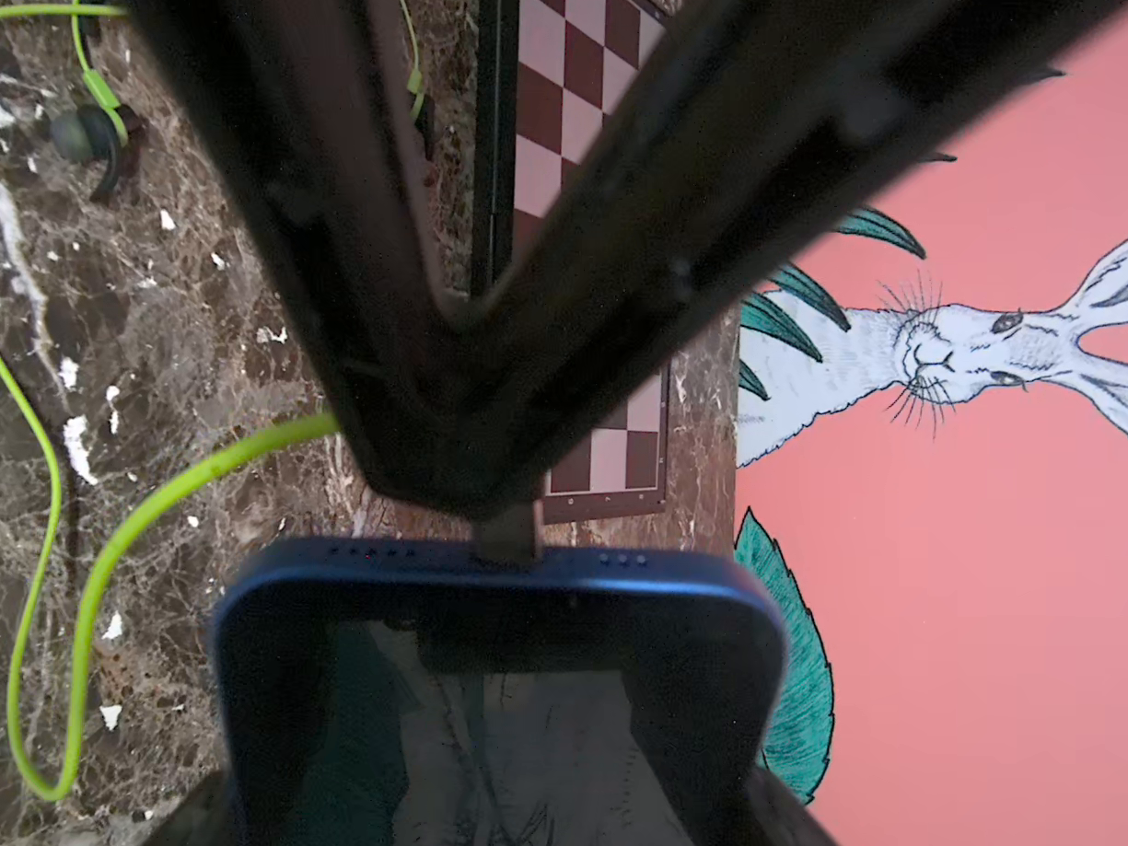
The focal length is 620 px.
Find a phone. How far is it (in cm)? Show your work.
Position in the image: (569, 664)
Edge pixels: (231, 759), (750, 768)
Size in pixels = √((750 - 231)² + (768 - 759)²) = 519 px
Real size ≈ 6.7 cm
Depth = focal length · real size / size in pixels = 620 · 6.7 / 519 = 8.0 cm
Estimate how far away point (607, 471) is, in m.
0.345
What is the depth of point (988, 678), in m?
0.426
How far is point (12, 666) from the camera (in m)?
0.193
